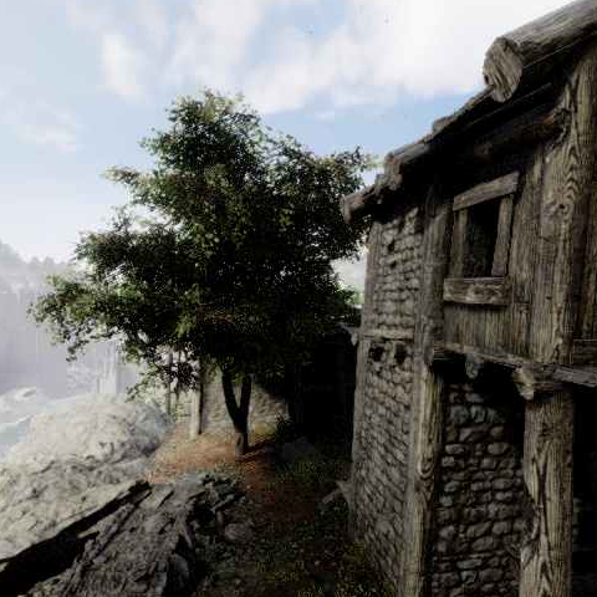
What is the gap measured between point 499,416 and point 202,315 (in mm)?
7263

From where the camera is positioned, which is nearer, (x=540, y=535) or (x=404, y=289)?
(x=540, y=535)

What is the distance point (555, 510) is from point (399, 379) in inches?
131

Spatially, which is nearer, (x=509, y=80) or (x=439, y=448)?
(x=509, y=80)

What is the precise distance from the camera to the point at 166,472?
15.4m

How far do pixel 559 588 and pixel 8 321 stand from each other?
77129 millimetres

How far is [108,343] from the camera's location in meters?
53.4

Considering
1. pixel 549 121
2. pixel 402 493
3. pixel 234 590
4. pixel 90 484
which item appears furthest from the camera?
pixel 90 484

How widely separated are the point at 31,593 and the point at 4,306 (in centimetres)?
6801

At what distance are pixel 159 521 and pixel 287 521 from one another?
326 cm

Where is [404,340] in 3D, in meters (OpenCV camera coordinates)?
(1.87, 0.76, 6.99)

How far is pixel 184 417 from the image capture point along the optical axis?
24991 mm

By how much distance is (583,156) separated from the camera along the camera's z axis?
4.04 m

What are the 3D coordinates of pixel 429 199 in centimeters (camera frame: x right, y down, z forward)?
(202, -149, 626)

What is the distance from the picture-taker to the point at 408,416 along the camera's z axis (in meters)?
6.49

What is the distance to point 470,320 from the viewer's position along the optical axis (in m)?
5.43

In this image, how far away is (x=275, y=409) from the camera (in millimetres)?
21637

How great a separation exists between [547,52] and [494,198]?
1572 millimetres

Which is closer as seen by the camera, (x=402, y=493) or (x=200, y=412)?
(x=402, y=493)

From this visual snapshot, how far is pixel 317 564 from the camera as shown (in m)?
7.96

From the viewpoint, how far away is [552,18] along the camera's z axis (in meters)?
3.98

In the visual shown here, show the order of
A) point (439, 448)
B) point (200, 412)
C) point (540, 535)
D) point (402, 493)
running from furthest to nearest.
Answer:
point (200, 412) → point (402, 493) → point (439, 448) → point (540, 535)

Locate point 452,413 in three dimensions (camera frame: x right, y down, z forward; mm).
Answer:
(2414, 1831, 6169)
